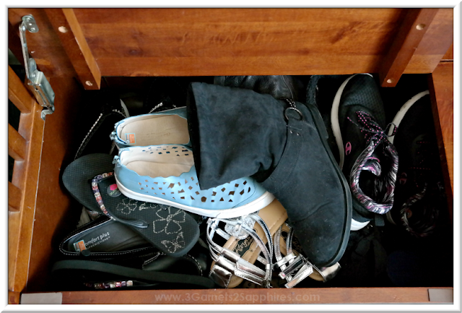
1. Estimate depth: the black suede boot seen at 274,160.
28.3 in
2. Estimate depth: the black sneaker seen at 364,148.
31.4 in
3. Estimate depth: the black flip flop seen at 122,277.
30.3 in
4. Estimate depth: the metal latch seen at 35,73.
27.6 in
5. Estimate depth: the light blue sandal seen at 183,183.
30.6 in
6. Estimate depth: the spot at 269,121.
28.2 in
